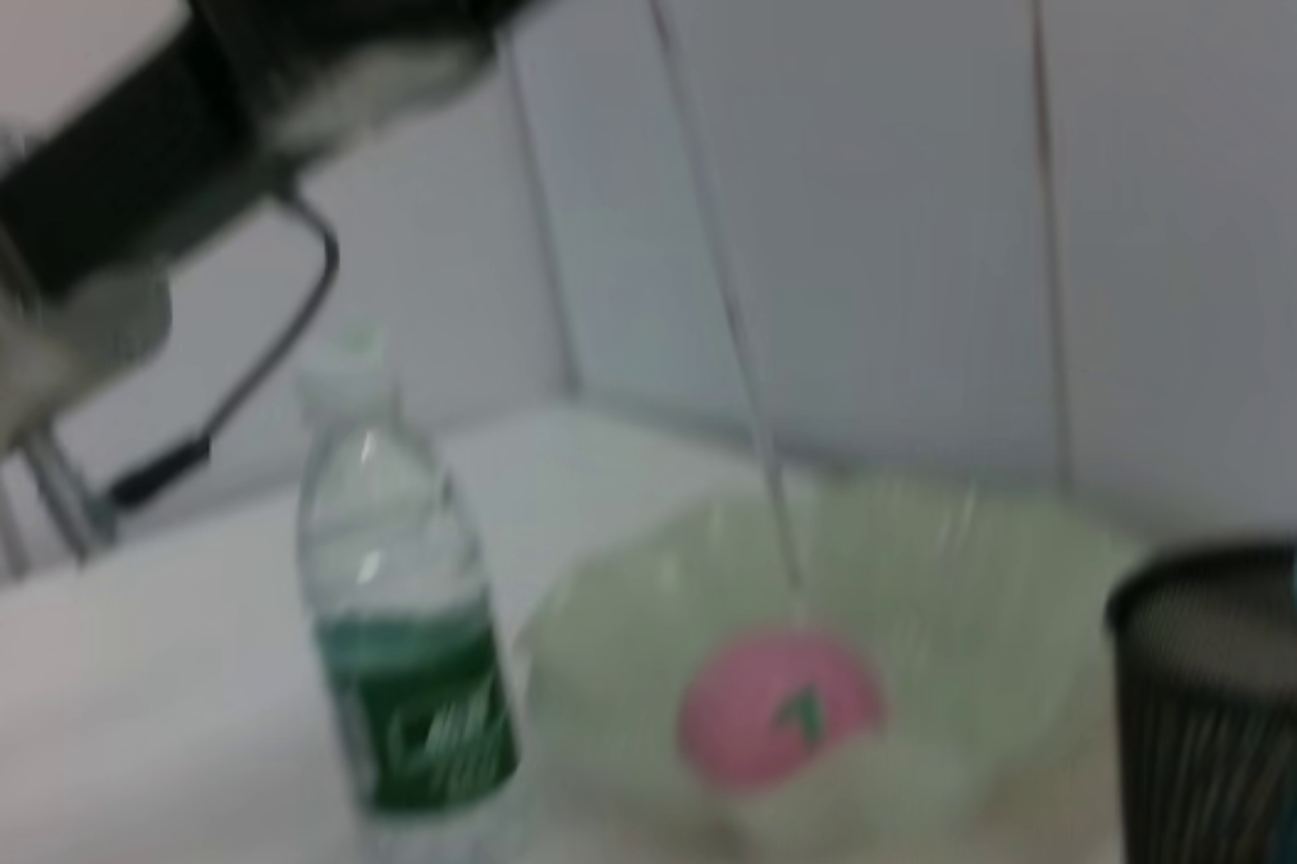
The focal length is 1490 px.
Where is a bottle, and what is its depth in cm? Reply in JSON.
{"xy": [399, 683], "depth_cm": 46.6}
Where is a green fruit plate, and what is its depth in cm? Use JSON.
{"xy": [978, 611], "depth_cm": 56.4}
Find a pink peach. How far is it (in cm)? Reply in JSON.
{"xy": [781, 717], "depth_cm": 46.6}
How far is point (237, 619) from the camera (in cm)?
75.2
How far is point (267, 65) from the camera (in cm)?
31.1
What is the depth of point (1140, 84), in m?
0.563
